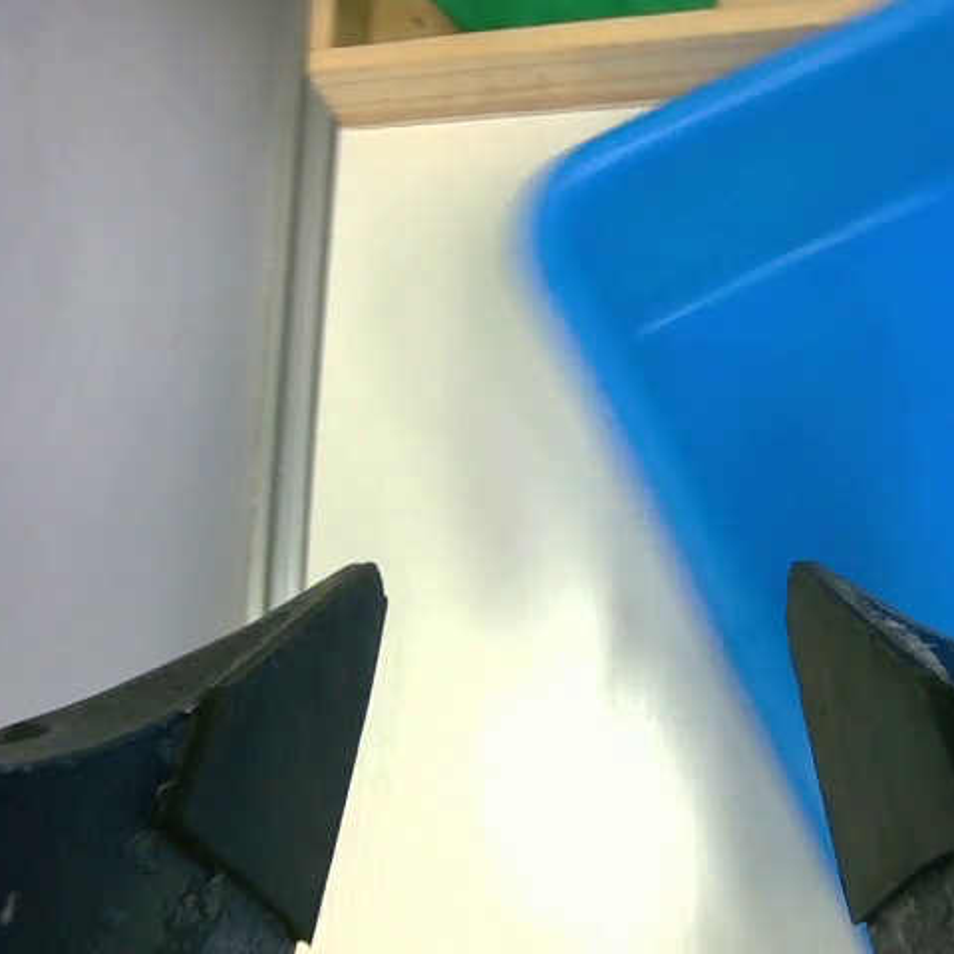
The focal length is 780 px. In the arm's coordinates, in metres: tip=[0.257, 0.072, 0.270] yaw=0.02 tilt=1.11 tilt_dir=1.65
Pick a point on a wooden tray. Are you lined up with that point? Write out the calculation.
Wooden tray: pixel (392, 60)
Spot straight below the gripper: (651, 625)
Offset right in the picture: about -0.131 m
Offset up in the picture: about 0.304 m
Picture right, in the arm's axes = (cos(yaw), sin(yaw)) = (cos(0.02), sin(0.02)) = (1.000, 0.020)
Picture up, in the arm's axes = (-sin(yaw), cos(yaw)) = (-0.020, 1.000)
Move = offset right * picture right + offset up * picture up = -0.131 * (1.000, 0.020) + 0.304 * (-0.020, 1.000) = (-0.137, 0.301) m
Goal = tip + move = (0.257, 0.072) + (-0.137, 0.301) = (0.120, 0.373) m
Distance to move = sqrt((-0.137)^2 + 0.301^2) = 0.331 m
Lined up (within 0.02 m)? 0.331 >= 0.02, so no
